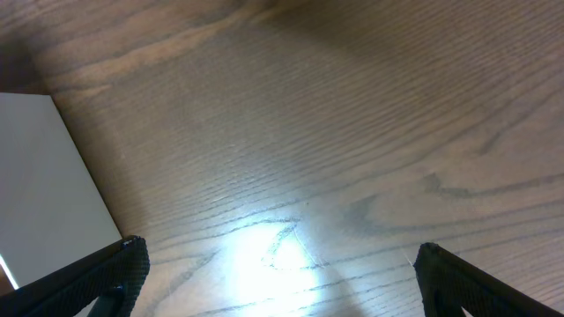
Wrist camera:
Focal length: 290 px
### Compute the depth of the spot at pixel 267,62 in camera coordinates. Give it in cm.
roughly 24.8 cm

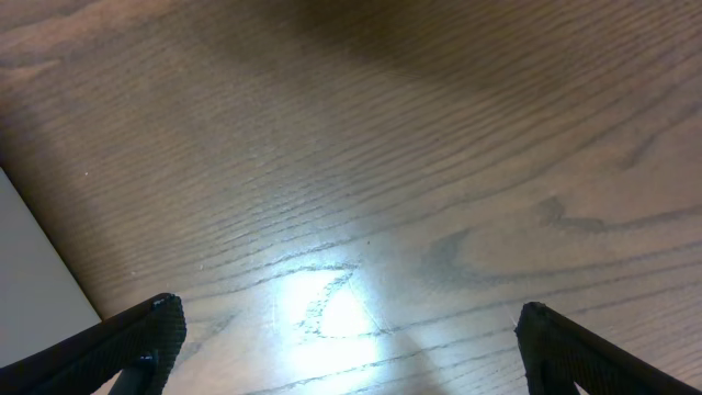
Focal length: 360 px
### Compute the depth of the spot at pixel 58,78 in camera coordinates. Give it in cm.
roughly 20.5 cm

